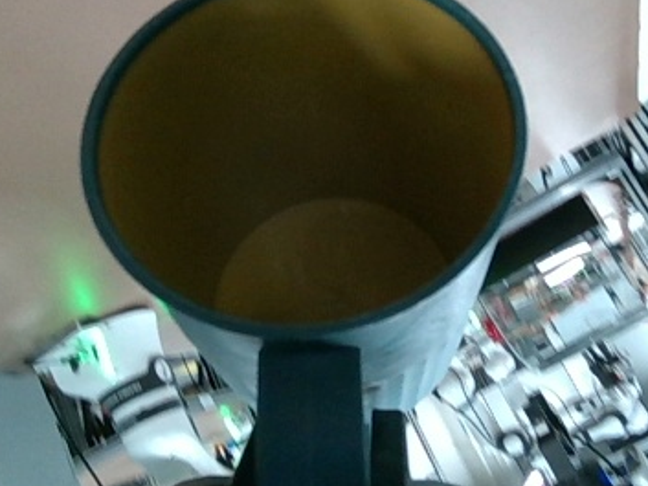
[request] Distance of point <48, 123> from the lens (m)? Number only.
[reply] 0.653
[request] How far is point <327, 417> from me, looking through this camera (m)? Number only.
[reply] 0.113
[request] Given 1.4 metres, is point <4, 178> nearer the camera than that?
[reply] yes
